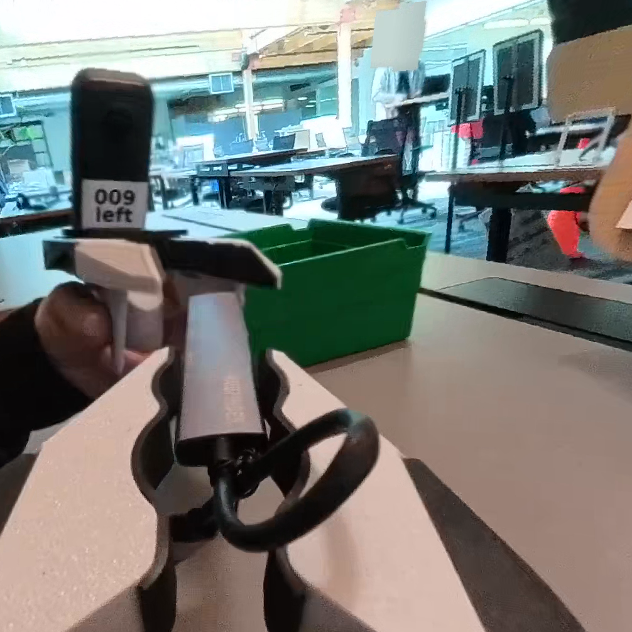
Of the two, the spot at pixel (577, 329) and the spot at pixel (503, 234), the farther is the spot at pixel (503, 234).
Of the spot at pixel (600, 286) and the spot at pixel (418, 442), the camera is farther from the spot at pixel (600, 286).
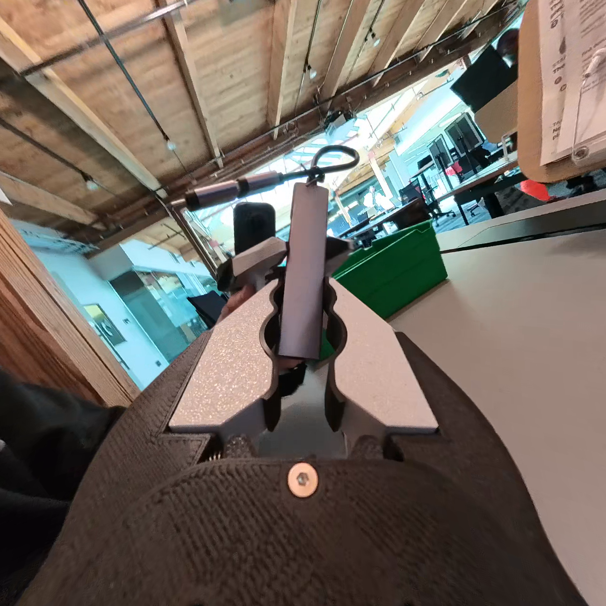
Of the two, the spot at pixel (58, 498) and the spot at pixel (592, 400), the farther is the spot at pixel (58, 498).
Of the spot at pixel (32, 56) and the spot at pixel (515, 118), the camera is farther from the spot at pixel (32, 56).
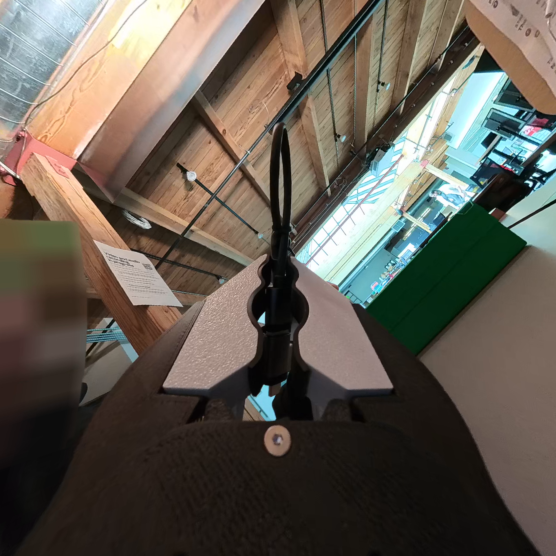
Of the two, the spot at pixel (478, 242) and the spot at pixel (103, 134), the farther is the spot at pixel (103, 134).
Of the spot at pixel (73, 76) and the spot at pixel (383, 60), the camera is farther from the spot at pixel (383, 60).
